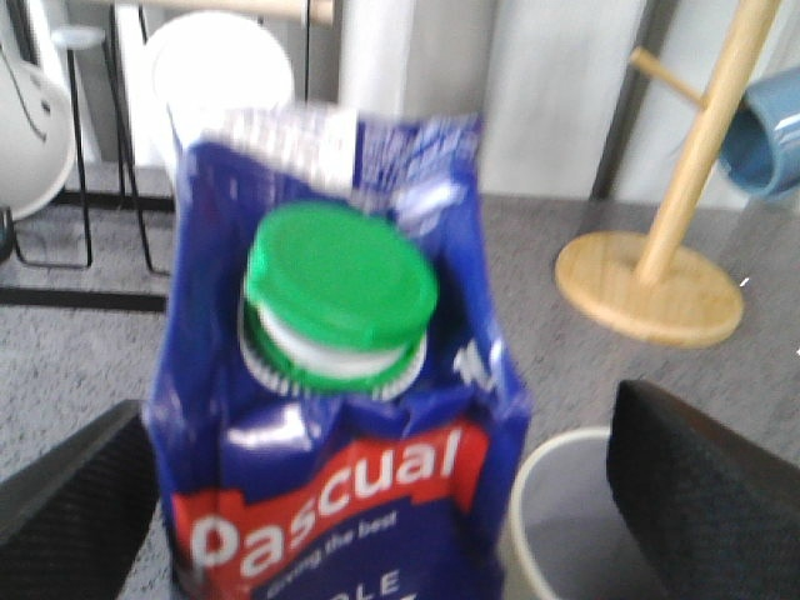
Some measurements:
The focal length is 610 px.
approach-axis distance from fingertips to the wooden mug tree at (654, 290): 31 cm.
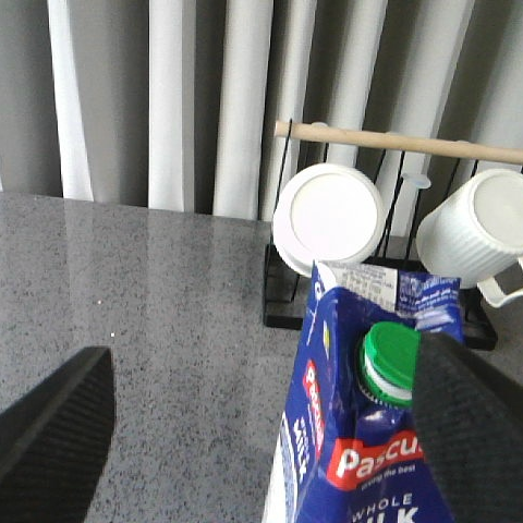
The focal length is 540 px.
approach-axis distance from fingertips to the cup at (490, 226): 30 cm.
